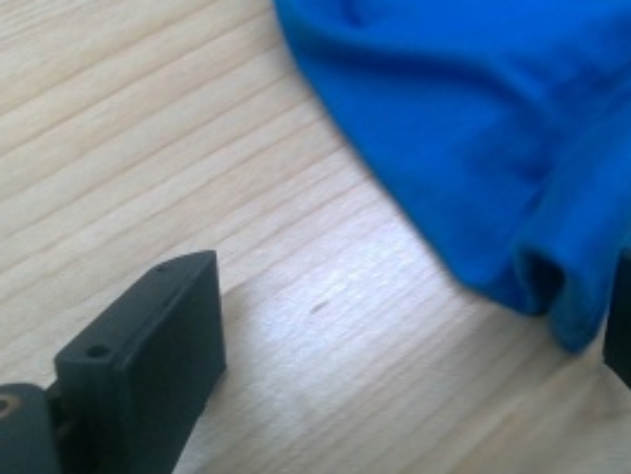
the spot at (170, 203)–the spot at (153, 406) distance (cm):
5.9
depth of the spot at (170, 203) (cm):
11.8
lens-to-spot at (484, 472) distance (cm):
9.7
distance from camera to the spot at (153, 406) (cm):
6.8
